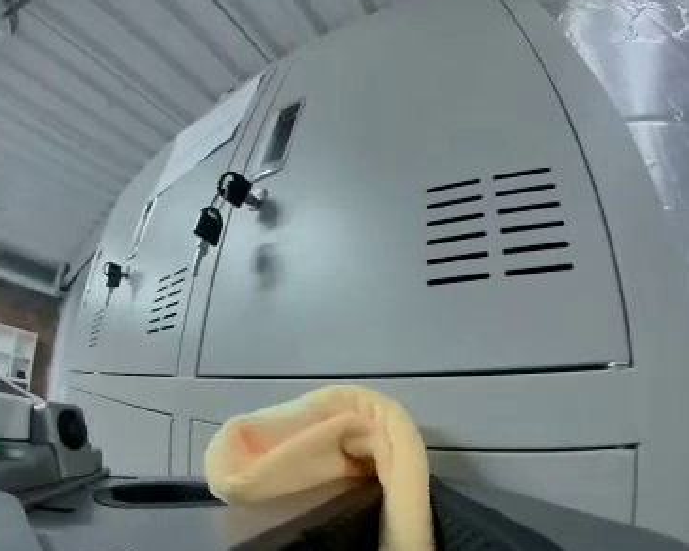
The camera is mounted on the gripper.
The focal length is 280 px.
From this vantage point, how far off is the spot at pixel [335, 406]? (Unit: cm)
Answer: Depth: 10.9 centimeters.
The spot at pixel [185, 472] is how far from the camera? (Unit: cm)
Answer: The spot at pixel [185, 472] sits about 17.3 centimeters away.
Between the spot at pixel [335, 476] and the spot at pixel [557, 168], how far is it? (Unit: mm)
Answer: It's about 176 millimeters.
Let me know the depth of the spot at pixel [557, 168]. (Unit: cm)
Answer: The camera is 11.8 centimeters from the spot at pixel [557, 168].
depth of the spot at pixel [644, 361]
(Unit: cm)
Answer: It's about 6.7 centimeters away.
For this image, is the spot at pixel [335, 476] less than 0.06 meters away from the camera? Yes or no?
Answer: No.
